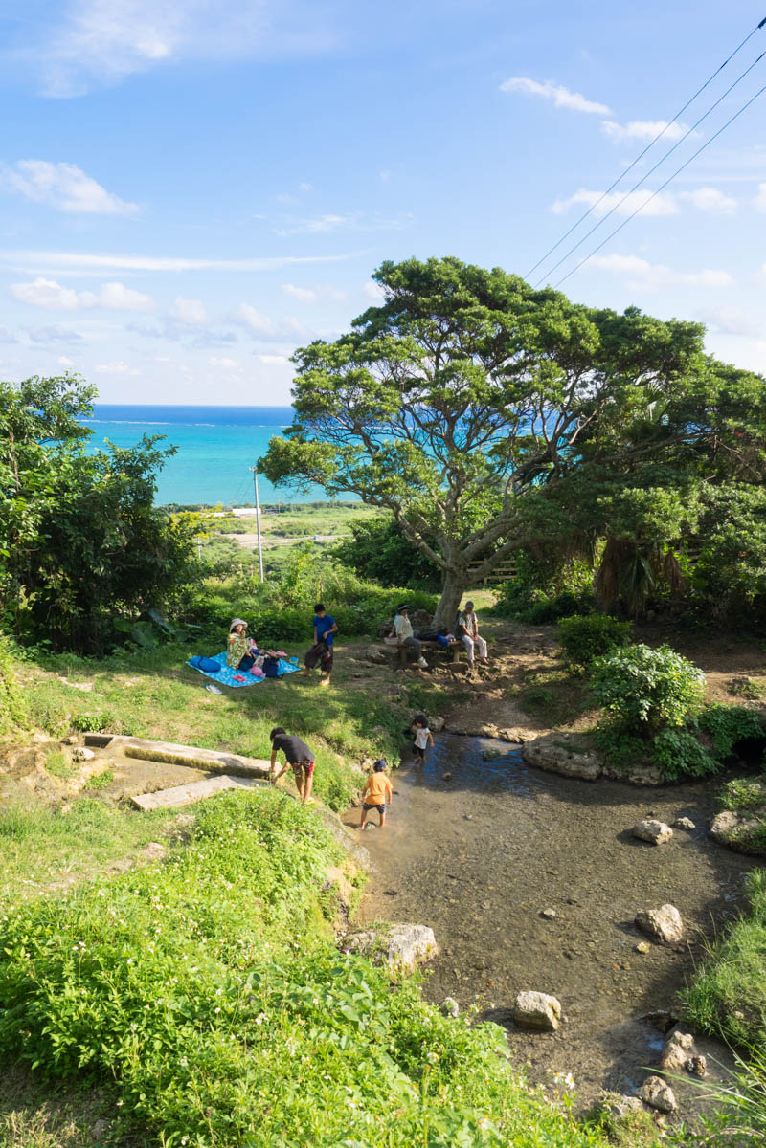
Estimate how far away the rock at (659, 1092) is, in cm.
462.1
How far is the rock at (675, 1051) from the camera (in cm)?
502.7
